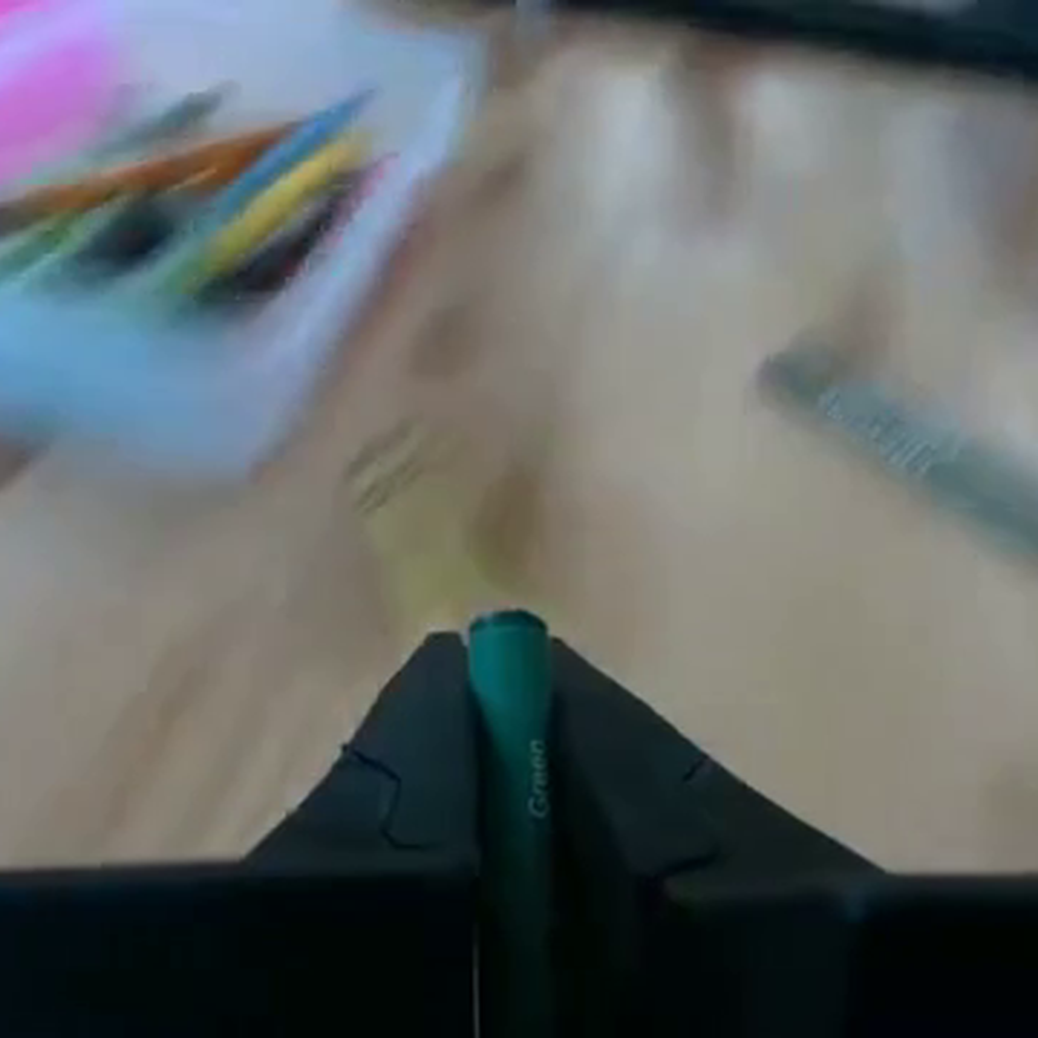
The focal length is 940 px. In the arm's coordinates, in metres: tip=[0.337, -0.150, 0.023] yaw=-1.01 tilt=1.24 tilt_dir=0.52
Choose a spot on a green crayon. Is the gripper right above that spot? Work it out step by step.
Green crayon: at (508, 779)
Going straight down, the gripper lands at: (469, 868)
Error right in the picture: about -0.006 m (measured in the arm's xy plane; from this camera angle, the point appears right of the landing spot)
Error up in the picture: about -0.025 m (measured in the arm's xy plane; from this camera angle, the point appears above the landing spot)
Picture right, in the arm's axes = (cos(yaw), sin(yaw)) = (cos(-1.01), sin(-1.01)) = (0.532, -0.847)
Picture up, in the arm's axes = (-sin(yaw), cos(yaw)) = (0.847, 0.532)
Move = error right * picture right + error up * picture up = -0.006 * (0.532, -0.847) + (-0.025) * (0.847, 0.532) = (-0.024, -0.008) m
Target = tip + move = (0.337, -0.150) + (-0.024, -0.008) = (0.313, -0.158) m
Length of the move = sqrt((-0.024)^2 + (-0.008)^2) = 0.025 m
Lined up (within 0.02 m)? 0.025 >= 0.02, so no
